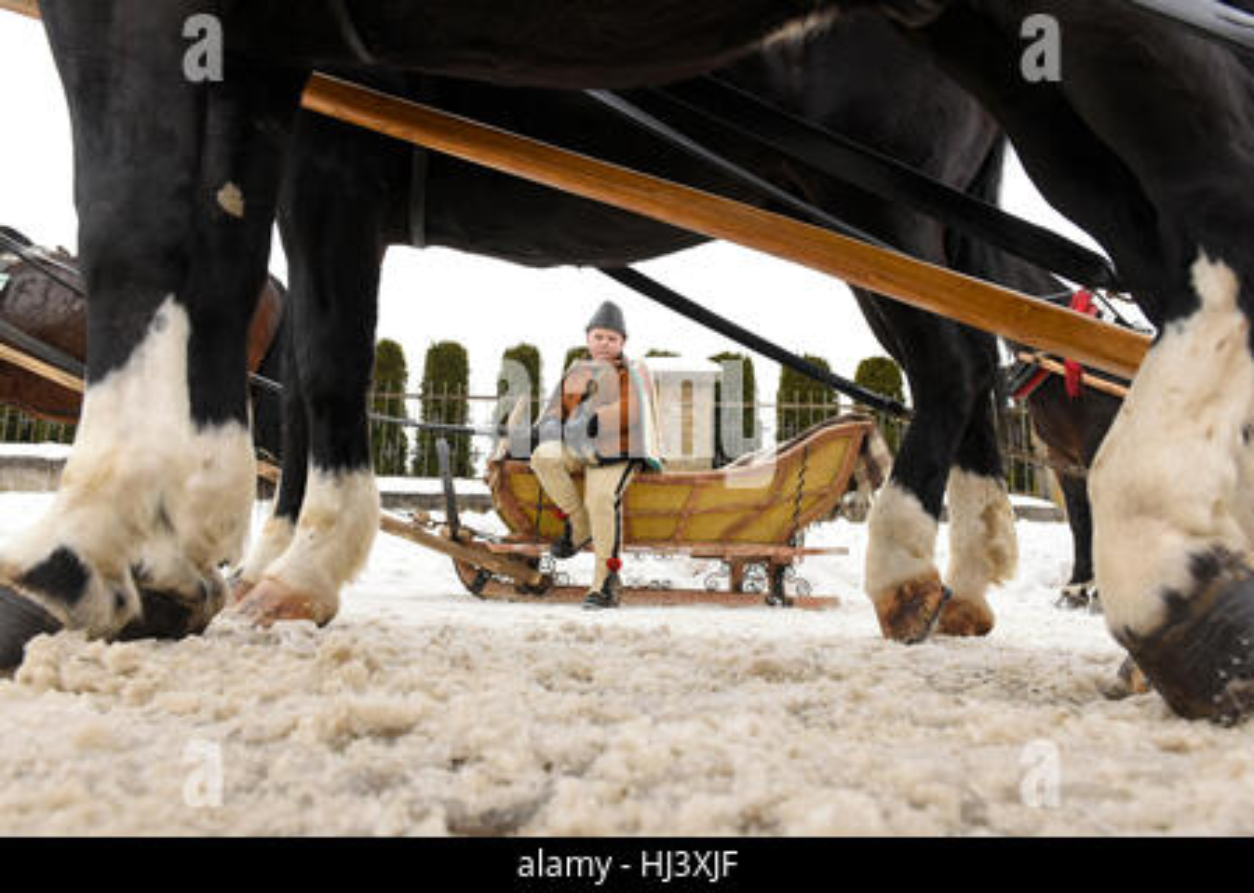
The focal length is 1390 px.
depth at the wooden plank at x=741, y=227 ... 6.8 feet.
